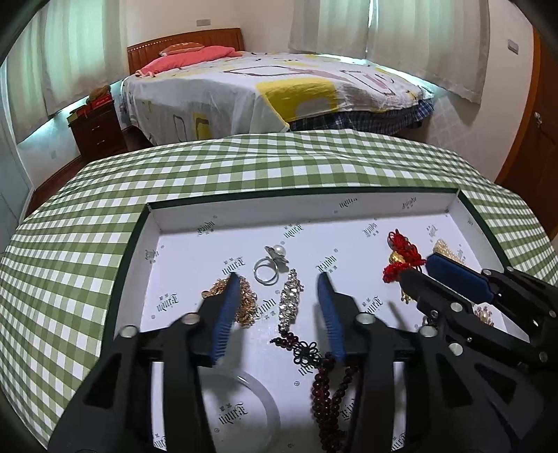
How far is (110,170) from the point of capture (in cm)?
28.3

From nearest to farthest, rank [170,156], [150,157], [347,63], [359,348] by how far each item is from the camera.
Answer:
[359,348] < [170,156] < [150,157] < [347,63]

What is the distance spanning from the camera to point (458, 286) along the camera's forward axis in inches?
3.87

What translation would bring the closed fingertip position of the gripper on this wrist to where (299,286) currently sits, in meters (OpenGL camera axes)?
(0.015, -0.009, -0.018)

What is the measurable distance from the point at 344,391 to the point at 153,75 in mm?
1911

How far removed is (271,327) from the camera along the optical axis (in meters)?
0.129

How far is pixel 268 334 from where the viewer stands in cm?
12.6

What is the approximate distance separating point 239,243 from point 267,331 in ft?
0.250

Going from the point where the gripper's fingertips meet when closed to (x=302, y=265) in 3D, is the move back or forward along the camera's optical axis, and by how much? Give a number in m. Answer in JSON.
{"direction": "forward", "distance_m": 0.032}

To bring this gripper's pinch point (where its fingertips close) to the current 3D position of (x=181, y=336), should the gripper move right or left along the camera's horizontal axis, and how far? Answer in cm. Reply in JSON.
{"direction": "left", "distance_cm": 3.5}

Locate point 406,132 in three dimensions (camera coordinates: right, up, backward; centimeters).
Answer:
(98.1, 71.0, -133.1)

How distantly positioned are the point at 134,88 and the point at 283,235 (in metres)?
1.597

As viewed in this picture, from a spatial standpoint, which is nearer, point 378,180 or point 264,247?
point 264,247

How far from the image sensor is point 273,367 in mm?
111

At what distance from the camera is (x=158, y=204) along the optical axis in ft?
0.536

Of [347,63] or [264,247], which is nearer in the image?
[264,247]

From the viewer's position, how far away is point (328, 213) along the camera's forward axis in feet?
0.619

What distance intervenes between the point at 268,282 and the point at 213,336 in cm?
8.3

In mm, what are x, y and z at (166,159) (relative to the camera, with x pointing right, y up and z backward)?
(-166, 97, -274)

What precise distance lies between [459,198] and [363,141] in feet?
0.712

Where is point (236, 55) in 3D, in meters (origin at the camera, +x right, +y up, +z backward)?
(-0.409, 1.610, -1.546)

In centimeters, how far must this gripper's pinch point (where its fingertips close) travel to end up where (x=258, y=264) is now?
3.6

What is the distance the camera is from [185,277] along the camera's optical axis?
152 millimetres

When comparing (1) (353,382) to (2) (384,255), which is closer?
(1) (353,382)

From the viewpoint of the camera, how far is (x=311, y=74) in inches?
19.15

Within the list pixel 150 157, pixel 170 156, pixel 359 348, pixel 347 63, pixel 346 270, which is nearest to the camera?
pixel 359 348

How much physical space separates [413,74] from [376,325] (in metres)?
1.622
